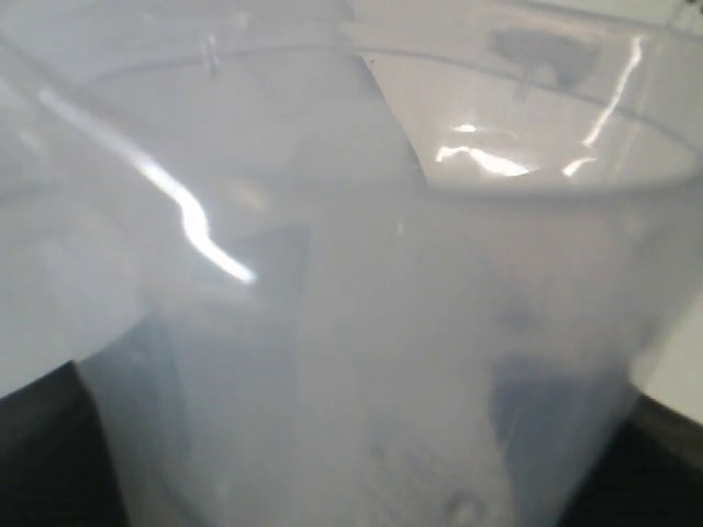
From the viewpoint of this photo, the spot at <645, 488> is 3.1 inches away.
